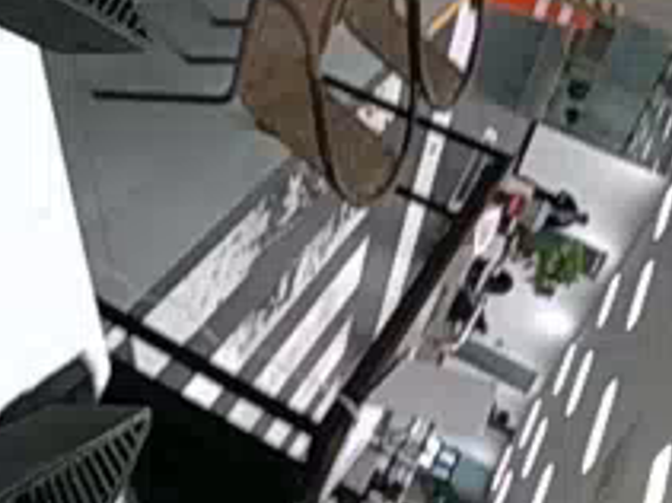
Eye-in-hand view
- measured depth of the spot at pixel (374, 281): 228 in
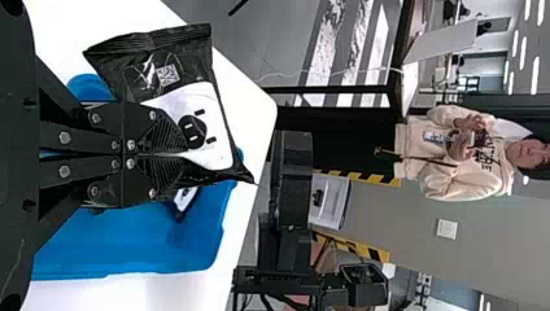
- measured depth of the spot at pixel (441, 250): 81 in
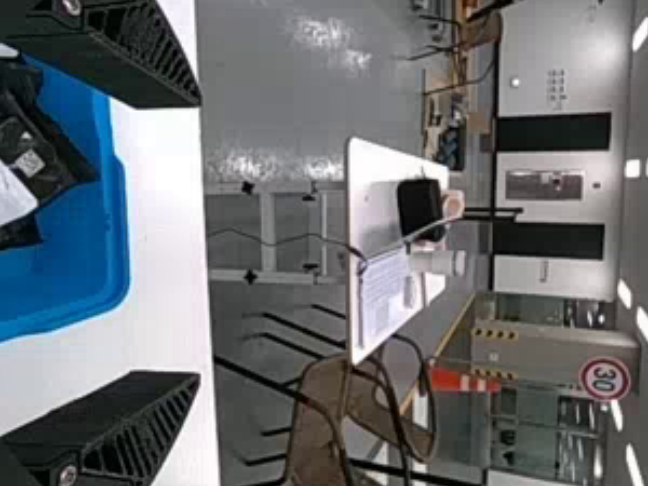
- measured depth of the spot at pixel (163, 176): 21 in
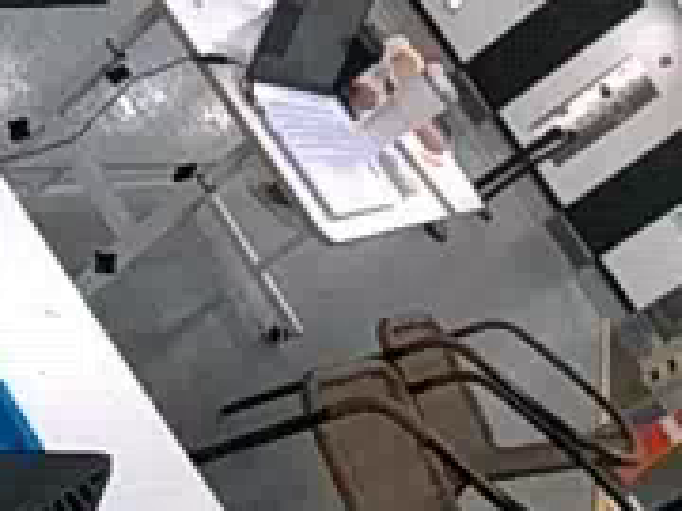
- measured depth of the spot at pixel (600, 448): 65 in
